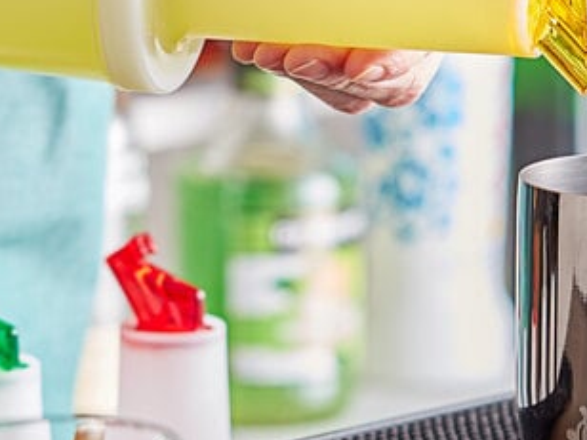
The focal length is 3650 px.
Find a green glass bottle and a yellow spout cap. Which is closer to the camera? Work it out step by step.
Green glass bottle: at (277, 254), depth ≈ 222.5 cm
Yellow spout cap: at (572, 25), depth ≈ 134.5 cm
Comparison: 134.5 < 222.5
Closer to the camera: yellow spout cap
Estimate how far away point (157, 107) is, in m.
2.490
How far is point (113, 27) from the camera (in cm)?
136.1
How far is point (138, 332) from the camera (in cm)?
150.5
